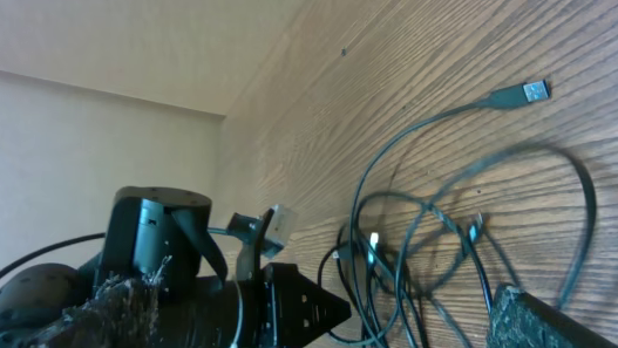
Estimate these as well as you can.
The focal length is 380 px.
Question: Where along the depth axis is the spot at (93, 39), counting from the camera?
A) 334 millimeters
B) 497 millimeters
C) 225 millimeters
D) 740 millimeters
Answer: D)

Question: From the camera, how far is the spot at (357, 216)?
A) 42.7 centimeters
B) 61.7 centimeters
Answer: A)

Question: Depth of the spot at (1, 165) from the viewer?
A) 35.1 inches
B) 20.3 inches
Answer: A)

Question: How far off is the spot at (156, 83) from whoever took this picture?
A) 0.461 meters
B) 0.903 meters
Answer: B)

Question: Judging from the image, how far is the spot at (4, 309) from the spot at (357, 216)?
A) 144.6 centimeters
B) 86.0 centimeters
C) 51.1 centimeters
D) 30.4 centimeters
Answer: D)

